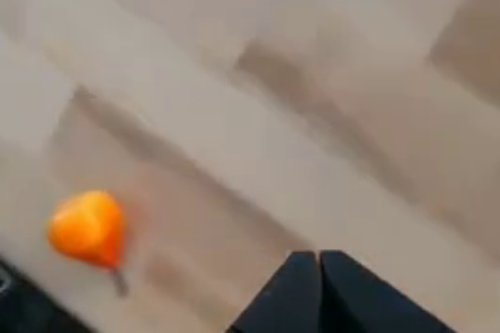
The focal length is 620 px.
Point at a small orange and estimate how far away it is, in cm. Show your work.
Position in the image: (86, 229)
Edge pixels: (51, 216), (123, 234)
Span in the image = √((123 - 51)² + (234 - 216)²) = 74 px
Actual span ≈ 3.0 cm
Depth = focal length × actual span / span in the image = 620 × 3.0 / 74 = 25.1 cm
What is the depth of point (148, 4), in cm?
26.2
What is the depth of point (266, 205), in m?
0.260
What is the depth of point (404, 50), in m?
0.239
